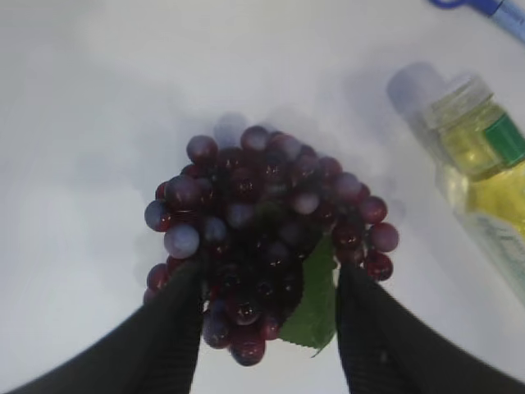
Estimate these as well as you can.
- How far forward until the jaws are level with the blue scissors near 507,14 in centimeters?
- approx. 21.1 cm
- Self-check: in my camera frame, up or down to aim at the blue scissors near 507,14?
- up
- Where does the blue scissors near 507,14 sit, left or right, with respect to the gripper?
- right
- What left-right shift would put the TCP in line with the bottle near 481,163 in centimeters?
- right by 13.1 cm
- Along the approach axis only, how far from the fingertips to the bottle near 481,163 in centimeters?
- approx. 13.7 cm
